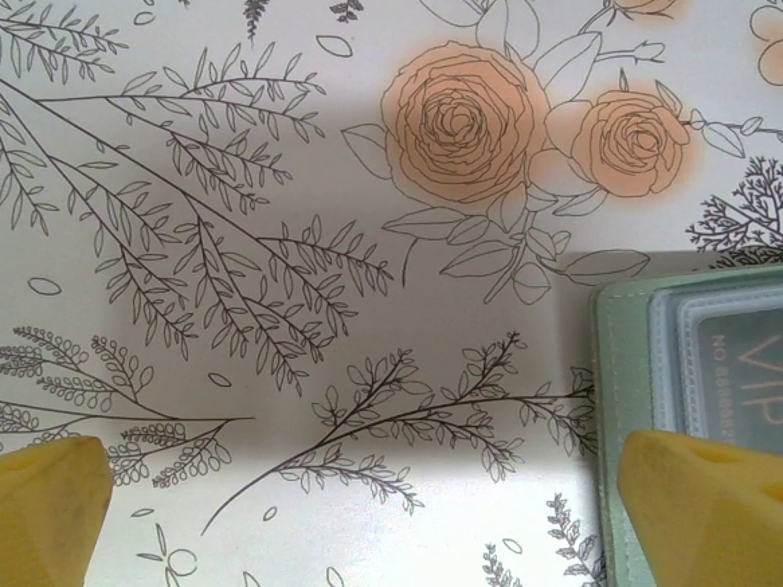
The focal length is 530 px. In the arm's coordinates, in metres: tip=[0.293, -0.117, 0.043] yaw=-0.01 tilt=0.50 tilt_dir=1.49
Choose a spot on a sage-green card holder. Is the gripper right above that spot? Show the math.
Sage-green card holder: at (689, 345)
Where the gripper would land: (361, 417)
Gap right in the image ≈ 0.073 m
Gap up in the image ≈ 0.017 m
Image right, in the arm's axes = (cos(yaw), sin(yaw)) = (cos(-0.01), sin(-0.01)) = (1.000, -0.010)
Image up, in the arm's axes = (-sin(yaw), cos(yaw)) = (0.010, 1.000)
Move = gap right * image right + gap up * image up = 0.073 * (1.000, -0.010) + 0.017 * (0.010, 1.000) = (0.073, 0.016) m
Goal = tip + move = (0.293, -0.117) + (0.073, 0.016) = (0.366, -0.101) m
Distance to move = sqrt(0.073^2 + 0.016^2) = 0.075 m
Lined up (within 0.02 m)? 0.075 >= 0.02, so no
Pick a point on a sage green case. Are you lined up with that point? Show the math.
Sage green case: at (619, 305)
Where the gripper would land: (361, 417)
Gap right in the image ≈ 0.062 m
Gap up in the image ≈ 0.026 m
Image right, in the arm's axes = (cos(yaw), sin(yaw)) = (cos(-0.01), sin(-0.01)) = (1.000, -0.010)
Image up, in the arm's axes = (-sin(yaw), cos(yaw)) = (0.010, 1.000)
Move = gap right * image right + gap up * image up = 0.062 * (1.000, -0.010) + 0.026 * (0.010, 1.000) = (0.062, 0.025) m
Goal = tip + move = (0.293, -0.117) + (0.062, 0.025) = (0.355, -0.092) m
Distance to move = sqrt(0.062^2 + 0.025^2) = 0.067 m
Lined up (within 0.02 m)? 0.067 >= 0.02, so no
